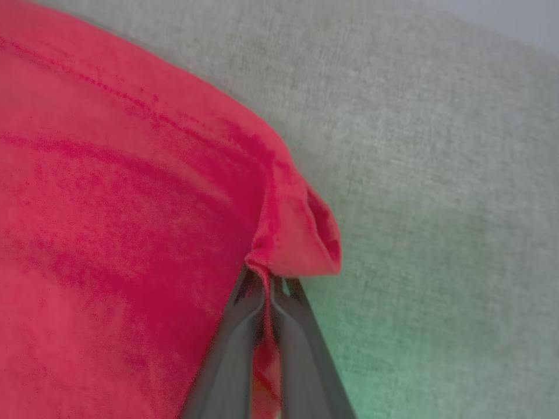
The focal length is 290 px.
[request] How do the garment seen at 64,203 and the spot at 363,311 compare, which is closer to the camera? Answer in a sentence.
[reply] I'd say the garment seen at 64,203.
[request] What's the camera depth reading for the spot at 488,209 in cm? Answer in a sentence.
[reply] I'd say 12.9 cm.
[request] distance from the garment seen at 64,203 to the spot at 413,325 in cm? Tell me briefly.
[reply] Just about 14.3 cm.
[request] Quick one: depth of the spot at 413,325 in cm? Answer in a sentence.
[reply] That's 12.1 cm.
[request] The spot at 423,332 — depth in cm? Tell me briefly.
[reply] Approximately 12.2 cm.
[request] Where along the depth axis is the spot at 388,364, counting from the camera in cm? Tell me briefly.
[reply] Depth: 11.9 cm.
[request] What's the z-distance of the spot at 420,101 from the camera in cm? Tell me briefly.
[reply] Close to 13.0 cm.
[request] For this image, determine the depth of the spot at 329,25. Answer in cm. Tell me briefly.
[reply] 13.0 cm.
